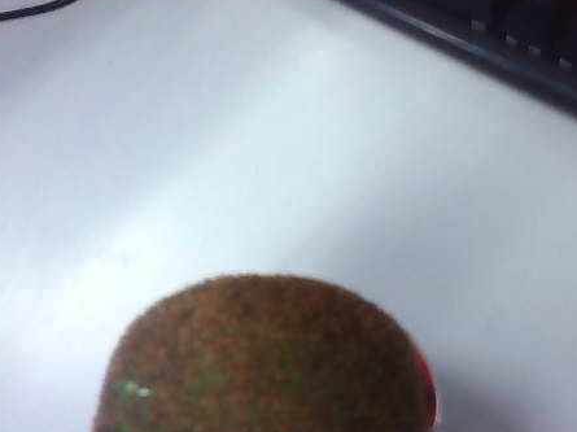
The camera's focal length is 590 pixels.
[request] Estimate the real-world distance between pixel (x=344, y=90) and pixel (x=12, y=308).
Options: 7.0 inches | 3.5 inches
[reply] 7.0 inches
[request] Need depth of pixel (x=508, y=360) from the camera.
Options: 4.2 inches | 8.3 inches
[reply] 8.3 inches
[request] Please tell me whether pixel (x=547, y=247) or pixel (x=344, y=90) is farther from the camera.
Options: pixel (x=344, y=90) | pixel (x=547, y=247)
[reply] pixel (x=344, y=90)
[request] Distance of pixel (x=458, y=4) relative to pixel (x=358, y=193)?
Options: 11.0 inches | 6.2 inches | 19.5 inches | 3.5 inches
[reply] 3.5 inches
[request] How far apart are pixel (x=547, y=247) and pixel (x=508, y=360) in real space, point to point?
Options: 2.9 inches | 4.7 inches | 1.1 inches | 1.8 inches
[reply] 1.8 inches
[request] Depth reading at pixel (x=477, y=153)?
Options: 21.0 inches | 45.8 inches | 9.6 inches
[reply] 9.6 inches
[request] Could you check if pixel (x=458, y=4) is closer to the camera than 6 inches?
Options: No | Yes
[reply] No
